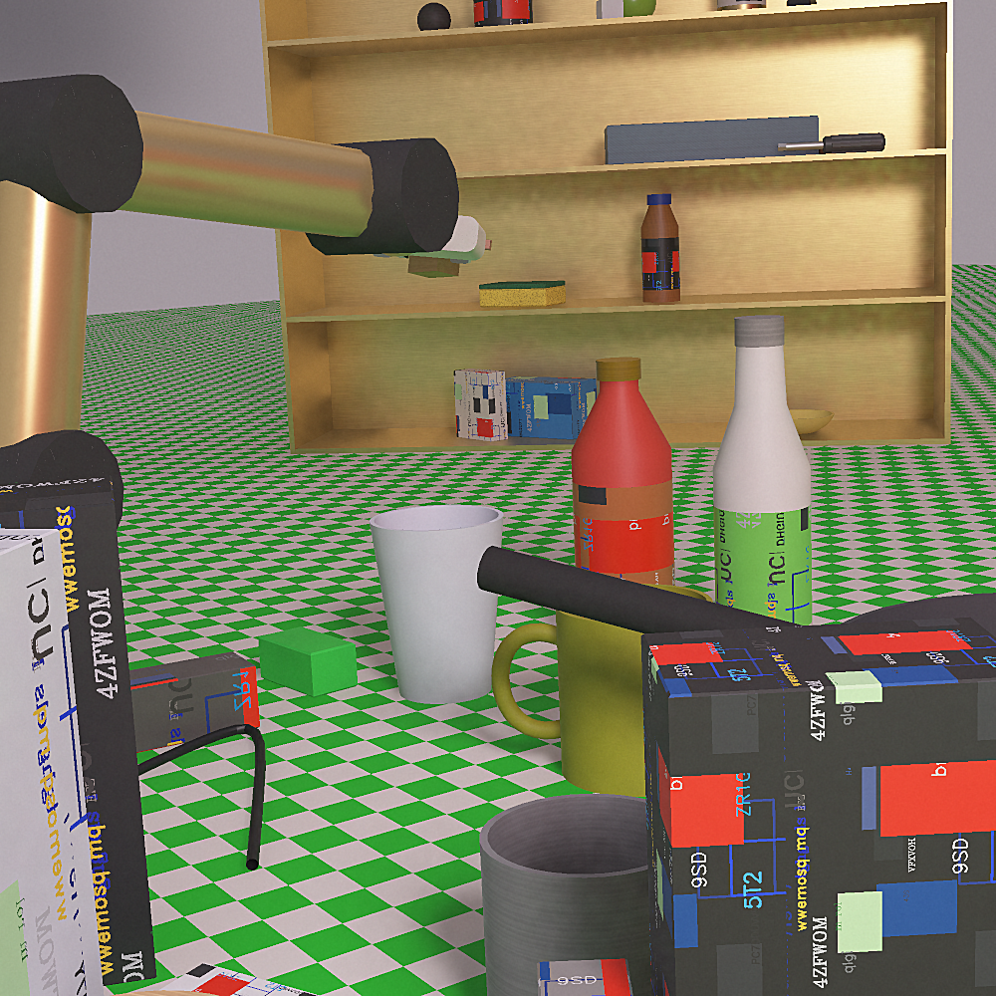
Q: From the image, estimate how long the cup located at (438, 599) really is. Roughly is fine. Answer in a sentence.
A: Taking its longest dimension, the cup located at (438, 599) measures about 13 cm.
Q: Tell me the width of the cup located at (438, 599) in the real world. Roughly is fine. Tell me briefly.
A: The width of the cup located at (438, 599) is 7 cm.
Q: I'd like the distance from the camera to the bottle located at (762, 486). Roughly is fine. Tell me briefly.
A: The depth at the bottle located at (762, 486) is 97 cm.
